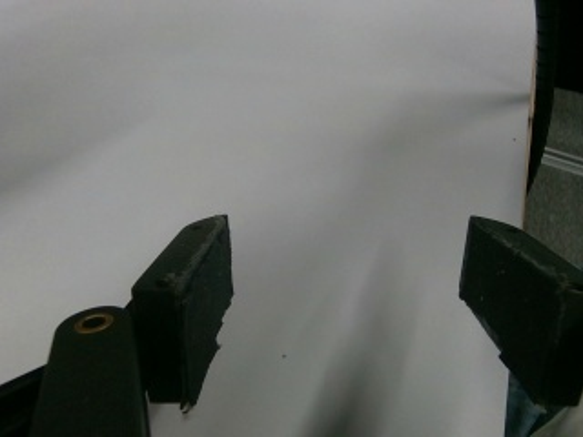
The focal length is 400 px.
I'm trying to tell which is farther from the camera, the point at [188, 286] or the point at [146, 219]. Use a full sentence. Given the point at [188, 286] and the point at [146, 219], the farther one from the lens is the point at [146, 219].
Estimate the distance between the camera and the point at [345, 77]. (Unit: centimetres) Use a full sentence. Relative to the camera, the point at [345, 77] sits at a depth of 25.5 centimetres.
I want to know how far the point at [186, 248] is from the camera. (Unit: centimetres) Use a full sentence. Along the camera's viewing axis, the point at [186, 248] is 8.2 centimetres out.
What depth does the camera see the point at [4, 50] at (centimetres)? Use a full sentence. The camera is separated from the point at [4, 50] by 26.4 centimetres.
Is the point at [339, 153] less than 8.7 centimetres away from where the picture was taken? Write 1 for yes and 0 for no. 0
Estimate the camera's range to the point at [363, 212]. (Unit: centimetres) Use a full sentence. The point at [363, 212] sits 18.0 centimetres from the camera.
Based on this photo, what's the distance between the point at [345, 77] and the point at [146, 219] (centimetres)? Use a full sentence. A straight line from the point at [345, 77] to the point at [146, 219] would be 15.7 centimetres long.
